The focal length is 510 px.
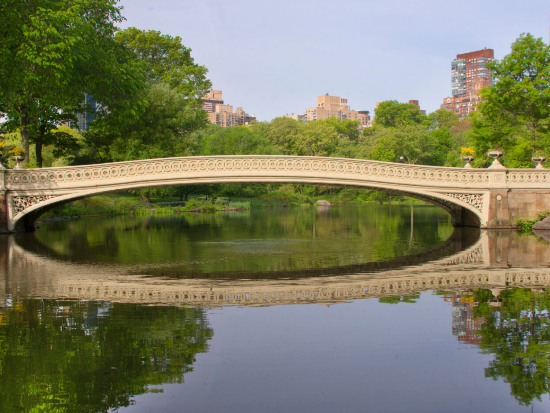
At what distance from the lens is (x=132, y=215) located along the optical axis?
29934mm

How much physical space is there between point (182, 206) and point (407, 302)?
27845 mm

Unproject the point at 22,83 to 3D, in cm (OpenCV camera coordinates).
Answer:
(-789, -386, 1617)

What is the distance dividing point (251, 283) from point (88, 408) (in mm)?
5138

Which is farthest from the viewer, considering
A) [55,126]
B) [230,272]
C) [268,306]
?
[55,126]

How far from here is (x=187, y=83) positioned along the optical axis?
37570 mm

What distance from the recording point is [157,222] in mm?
24403

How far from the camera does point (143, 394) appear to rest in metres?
3.98

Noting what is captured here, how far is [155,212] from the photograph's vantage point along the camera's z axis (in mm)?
30622

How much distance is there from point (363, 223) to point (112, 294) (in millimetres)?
17016

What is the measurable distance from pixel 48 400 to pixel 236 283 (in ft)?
16.7

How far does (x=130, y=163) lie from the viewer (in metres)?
17.2

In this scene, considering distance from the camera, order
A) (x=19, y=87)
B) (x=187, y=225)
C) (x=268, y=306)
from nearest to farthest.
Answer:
1. (x=268, y=306)
2. (x=19, y=87)
3. (x=187, y=225)

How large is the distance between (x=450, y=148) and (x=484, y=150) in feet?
111

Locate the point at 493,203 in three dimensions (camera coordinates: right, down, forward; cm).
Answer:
(781, -11, 1812)

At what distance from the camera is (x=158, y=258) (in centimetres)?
1200

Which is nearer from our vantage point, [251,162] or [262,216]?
[251,162]

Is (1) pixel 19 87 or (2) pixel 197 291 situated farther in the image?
(1) pixel 19 87

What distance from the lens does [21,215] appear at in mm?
17510

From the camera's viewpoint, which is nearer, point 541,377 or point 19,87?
point 541,377

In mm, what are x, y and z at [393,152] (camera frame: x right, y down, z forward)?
(10793, -4929, 46431)

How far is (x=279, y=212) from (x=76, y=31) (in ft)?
63.3

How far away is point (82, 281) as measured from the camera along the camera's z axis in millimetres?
9058
